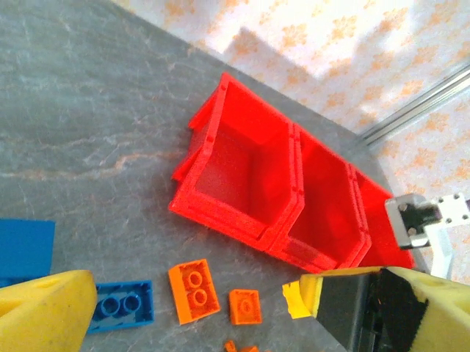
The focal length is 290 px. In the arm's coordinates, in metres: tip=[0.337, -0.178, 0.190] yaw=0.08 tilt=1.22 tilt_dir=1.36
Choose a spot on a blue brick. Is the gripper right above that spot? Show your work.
Blue brick: at (122, 308)
Going straight down, the gripper lands at: (83, 346)
Offset right in the image ≈ 0.014 m
Offset up in the image ≈ 0.025 m
Image right, in the arm's axes = (cos(yaw), sin(yaw)) = (cos(0.08), sin(0.08)) = (0.997, 0.080)
Image up, in the arm's axes = (-sin(yaw), cos(yaw)) = (-0.080, 0.997)
Move = offset right × image right + offset up × image up = 0.014 × (0.997, 0.080) + 0.025 × (-0.080, 0.997) = (0.012, 0.026) m
Goal = tip + move = (0.337, -0.178) + (0.012, 0.026) = (0.349, -0.152) m
Distance to move = √(0.012² + 0.026²) = 0.029 m
Lined up (within 0.02 m)? 0.029 ≥ 0.02, so no
